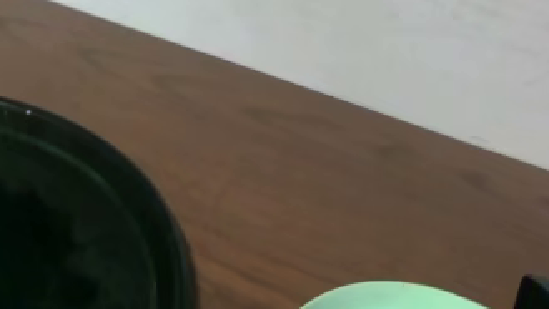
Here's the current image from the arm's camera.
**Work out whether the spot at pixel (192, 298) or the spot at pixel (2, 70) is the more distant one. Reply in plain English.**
The spot at pixel (2, 70) is further away.

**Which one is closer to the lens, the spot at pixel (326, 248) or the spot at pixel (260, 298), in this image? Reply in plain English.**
Looks like the spot at pixel (260, 298).

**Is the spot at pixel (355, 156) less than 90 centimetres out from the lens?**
Yes

